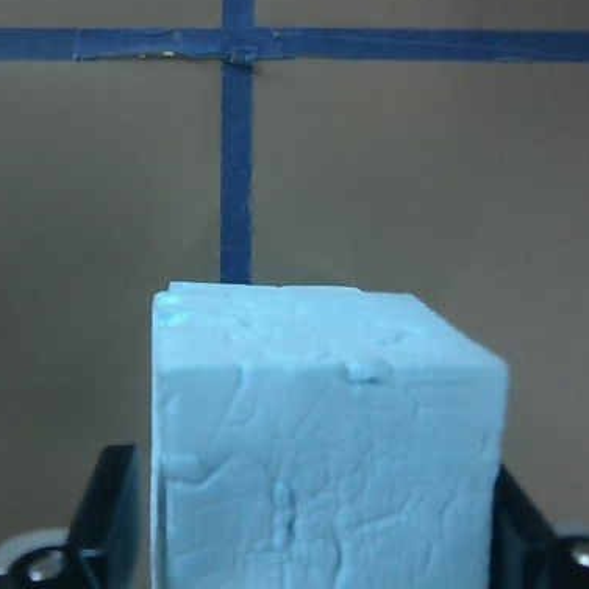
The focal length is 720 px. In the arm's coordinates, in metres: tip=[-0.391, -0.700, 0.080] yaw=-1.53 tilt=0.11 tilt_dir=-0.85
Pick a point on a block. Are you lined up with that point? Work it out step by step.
Block: pixel (328, 417)
Going straight down, the gripper lands at: (293, 476)
Gap right in the image ~ 0.003 m
Gap up in the image ~ 0.021 m
Image right, in the arm's axes = (cos(yaw), sin(yaw)) = (cos(-1.53), sin(-1.53)) = (0.041, -0.999)
Image up, in the arm's axes = (-sin(yaw), cos(yaw)) = (0.999, 0.041)
Move = gap right * image right + gap up * image up = 0.003 * (0.041, -0.999) + 0.021 * (0.999, 0.041) = (0.021, -0.002) m
Target = tip + move = (-0.391, -0.700) + (0.021, -0.002) = (-0.370, -0.702) m
Distance to move = sqrt(0.021**2 + (-0.002)**2) = 0.021 m
Lined up (within 0.02 m)? 0.021 >= 0.02, so no
